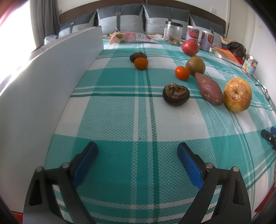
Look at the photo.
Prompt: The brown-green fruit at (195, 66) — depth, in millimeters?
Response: Estimated at 192 millimeters.

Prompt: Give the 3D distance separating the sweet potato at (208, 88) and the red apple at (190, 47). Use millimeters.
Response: I get 237 millimeters.

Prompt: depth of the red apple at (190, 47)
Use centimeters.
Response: The red apple at (190, 47) sits about 27.9 centimeters away.

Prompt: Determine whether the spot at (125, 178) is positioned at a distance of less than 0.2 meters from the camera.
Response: yes

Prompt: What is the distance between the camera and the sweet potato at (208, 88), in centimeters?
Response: 14.6 centimeters or so.

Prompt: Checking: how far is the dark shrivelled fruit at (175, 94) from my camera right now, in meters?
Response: 0.142 meters, roughly.

